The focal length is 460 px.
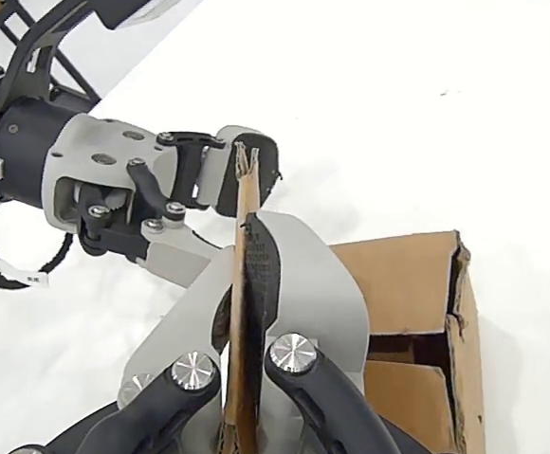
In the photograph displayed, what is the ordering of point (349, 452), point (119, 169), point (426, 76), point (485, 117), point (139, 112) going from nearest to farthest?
1. point (349, 452)
2. point (119, 169)
3. point (485, 117)
4. point (426, 76)
5. point (139, 112)

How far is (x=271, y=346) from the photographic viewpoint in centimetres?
8.4

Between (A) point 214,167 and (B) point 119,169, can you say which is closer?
(B) point 119,169

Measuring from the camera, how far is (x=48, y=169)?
0.678ft

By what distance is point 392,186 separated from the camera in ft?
0.990

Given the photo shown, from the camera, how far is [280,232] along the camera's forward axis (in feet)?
0.358

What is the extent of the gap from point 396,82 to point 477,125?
0.269 feet

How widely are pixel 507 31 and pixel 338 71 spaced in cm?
13.4

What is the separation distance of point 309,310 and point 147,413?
1.43 inches

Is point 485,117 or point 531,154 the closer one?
point 531,154

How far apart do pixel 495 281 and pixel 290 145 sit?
190 mm

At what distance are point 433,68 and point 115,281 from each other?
298 mm

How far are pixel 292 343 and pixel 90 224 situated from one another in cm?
14.9

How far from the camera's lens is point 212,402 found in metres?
0.081

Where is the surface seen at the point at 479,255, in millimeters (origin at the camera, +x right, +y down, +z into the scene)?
(110, 14, 249)

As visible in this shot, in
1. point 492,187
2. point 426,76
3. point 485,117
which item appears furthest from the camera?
point 426,76

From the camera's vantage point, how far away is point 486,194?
267mm

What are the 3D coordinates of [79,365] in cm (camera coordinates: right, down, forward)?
(-14.5, 10.0, 32.8)

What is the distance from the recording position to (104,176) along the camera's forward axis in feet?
0.683

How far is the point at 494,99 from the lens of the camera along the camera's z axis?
0.999 feet

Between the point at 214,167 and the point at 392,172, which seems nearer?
the point at 214,167

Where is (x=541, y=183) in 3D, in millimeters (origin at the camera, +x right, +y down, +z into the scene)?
(150, -26, 256)

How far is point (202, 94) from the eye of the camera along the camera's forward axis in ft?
1.530
